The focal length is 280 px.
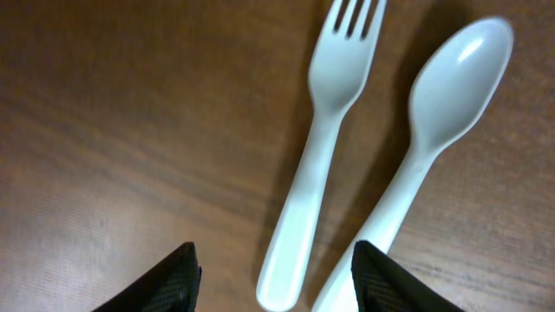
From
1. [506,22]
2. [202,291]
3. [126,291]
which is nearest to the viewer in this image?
[126,291]

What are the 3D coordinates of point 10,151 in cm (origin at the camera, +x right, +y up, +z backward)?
(-13.7, 0.3, -14.2)

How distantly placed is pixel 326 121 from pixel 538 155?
4.05 inches

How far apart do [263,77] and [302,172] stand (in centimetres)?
4.8

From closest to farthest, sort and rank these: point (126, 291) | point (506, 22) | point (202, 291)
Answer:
point (126, 291) < point (506, 22) < point (202, 291)

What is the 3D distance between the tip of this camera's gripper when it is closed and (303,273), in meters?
0.057

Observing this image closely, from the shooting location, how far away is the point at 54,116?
0.138 m

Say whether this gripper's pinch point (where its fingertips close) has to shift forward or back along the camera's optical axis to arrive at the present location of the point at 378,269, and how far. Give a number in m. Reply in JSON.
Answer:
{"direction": "back", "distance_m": 0.023}

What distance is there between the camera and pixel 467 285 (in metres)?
0.145

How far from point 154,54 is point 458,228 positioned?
6.72 inches

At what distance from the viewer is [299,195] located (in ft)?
0.445

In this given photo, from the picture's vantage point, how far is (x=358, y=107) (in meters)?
0.132

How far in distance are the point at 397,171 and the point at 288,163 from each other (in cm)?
5.2

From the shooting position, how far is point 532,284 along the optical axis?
0.144 metres

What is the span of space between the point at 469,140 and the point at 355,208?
0.062 m

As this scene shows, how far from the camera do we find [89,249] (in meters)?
0.150

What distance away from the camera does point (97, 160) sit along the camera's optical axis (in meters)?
0.141

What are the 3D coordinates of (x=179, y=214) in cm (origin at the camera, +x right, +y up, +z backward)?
(-5.1, -3.0, -14.4)

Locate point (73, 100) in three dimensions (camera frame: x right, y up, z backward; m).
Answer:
(-0.101, 0.028, -0.136)

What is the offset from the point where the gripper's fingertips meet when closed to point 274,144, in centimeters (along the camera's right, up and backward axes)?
(-0.1, 4.0, -4.1)

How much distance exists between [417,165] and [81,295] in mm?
190

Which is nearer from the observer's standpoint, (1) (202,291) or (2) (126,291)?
(2) (126,291)

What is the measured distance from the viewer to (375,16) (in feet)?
0.404

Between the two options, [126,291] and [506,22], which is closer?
[126,291]

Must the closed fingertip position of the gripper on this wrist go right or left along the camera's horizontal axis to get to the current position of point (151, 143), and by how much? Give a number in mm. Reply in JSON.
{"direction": "left", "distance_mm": 62}

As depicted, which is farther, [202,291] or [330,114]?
[202,291]

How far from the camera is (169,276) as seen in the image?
0.071m
